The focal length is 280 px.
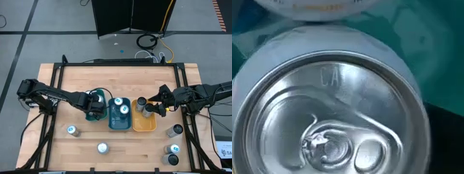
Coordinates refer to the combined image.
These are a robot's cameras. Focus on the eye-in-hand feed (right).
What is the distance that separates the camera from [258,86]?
0.070 metres

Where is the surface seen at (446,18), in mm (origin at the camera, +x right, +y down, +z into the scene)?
(59, -43, 181)

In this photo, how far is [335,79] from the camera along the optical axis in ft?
0.241

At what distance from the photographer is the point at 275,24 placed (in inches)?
6.83

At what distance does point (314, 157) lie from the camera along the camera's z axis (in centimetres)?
7.6

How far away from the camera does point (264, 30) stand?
0.573 ft

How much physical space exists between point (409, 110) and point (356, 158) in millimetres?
19

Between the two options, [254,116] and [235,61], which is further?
[235,61]

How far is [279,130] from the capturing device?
0.242 ft

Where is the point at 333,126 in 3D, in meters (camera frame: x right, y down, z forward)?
(-0.004, 0.011, 0.076)

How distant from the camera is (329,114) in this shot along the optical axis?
0.075 meters

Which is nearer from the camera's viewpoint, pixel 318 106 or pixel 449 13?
pixel 318 106

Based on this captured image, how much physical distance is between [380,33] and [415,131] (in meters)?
0.112

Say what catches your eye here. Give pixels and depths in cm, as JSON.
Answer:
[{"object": "silver-topped soda can", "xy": [323, 135], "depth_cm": 7.6}]

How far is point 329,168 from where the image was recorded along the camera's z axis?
78 mm

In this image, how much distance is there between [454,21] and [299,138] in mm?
139
